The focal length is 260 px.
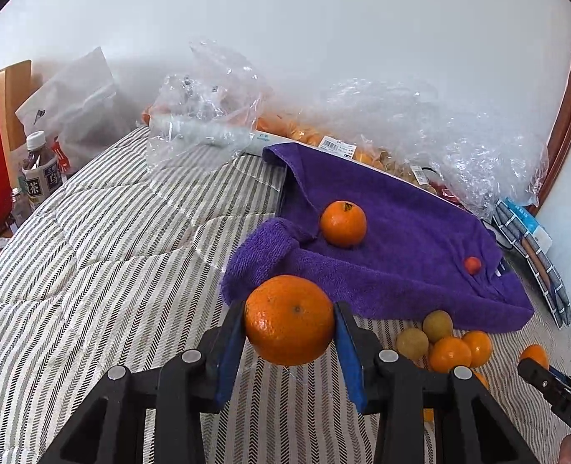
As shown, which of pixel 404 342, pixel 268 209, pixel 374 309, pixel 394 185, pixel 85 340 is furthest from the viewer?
pixel 394 185

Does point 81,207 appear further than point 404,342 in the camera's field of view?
Yes

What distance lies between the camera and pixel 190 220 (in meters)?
0.215

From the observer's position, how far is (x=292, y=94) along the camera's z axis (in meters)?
0.413

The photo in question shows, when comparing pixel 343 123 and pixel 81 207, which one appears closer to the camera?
pixel 81 207

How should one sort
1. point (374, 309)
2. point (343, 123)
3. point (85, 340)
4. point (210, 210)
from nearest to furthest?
1. point (85, 340)
2. point (374, 309)
3. point (210, 210)
4. point (343, 123)

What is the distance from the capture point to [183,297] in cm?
15.3

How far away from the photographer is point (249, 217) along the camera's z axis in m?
0.237

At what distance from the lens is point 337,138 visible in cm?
40.5

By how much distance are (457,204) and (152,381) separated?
479mm

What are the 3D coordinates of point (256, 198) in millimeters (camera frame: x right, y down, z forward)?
(-30, -35, 265)

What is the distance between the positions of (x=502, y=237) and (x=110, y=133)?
773 mm

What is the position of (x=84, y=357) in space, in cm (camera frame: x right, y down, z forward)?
(-11.5, 7.0, 9.9)

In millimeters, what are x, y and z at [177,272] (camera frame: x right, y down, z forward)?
(-76, 28, 168)

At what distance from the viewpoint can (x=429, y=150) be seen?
40.1 cm

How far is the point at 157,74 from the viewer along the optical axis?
39.6 cm

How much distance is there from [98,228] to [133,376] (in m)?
0.161

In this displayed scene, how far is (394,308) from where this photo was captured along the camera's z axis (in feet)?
0.570

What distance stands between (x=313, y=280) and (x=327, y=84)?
38.2 cm

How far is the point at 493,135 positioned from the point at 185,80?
516mm

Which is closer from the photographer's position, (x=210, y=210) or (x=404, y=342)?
(x=404, y=342)

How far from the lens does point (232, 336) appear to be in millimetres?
88

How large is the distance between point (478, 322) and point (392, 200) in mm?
201
